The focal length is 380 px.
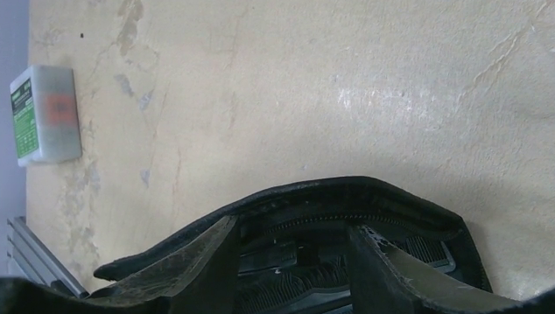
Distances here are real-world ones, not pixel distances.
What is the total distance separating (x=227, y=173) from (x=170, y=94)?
9.5cm

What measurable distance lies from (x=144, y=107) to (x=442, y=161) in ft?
0.896

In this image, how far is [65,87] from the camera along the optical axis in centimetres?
44.9

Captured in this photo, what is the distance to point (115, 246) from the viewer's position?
1.356 ft

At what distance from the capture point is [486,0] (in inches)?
6.37

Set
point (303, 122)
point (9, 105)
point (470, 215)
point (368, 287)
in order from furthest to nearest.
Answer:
point (9, 105) → point (303, 122) → point (470, 215) → point (368, 287)

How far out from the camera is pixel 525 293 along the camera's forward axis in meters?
0.157

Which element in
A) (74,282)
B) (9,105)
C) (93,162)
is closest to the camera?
(93,162)

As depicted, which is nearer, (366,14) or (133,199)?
(366,14)

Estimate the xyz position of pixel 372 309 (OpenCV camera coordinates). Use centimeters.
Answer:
(2.5, 3.9, 9.6)

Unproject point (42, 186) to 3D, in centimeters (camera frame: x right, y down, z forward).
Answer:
(-33.4, 4.2, 55.5)

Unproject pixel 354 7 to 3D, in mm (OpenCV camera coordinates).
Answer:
(42, -81, 205)

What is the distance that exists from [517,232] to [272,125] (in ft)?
0.495

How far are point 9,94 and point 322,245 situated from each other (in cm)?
60.0

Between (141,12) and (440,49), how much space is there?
277mm

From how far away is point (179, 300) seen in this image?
7.2 cm

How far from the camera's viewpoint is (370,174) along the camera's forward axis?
0.670 feet

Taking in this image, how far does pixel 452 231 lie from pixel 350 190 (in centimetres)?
5.7

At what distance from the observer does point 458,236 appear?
16.7 cm

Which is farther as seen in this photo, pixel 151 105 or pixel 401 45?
pixel 151 105

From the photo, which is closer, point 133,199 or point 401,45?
point 401,45

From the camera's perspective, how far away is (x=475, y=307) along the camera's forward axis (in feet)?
0.198

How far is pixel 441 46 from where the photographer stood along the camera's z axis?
17.5 centimetres
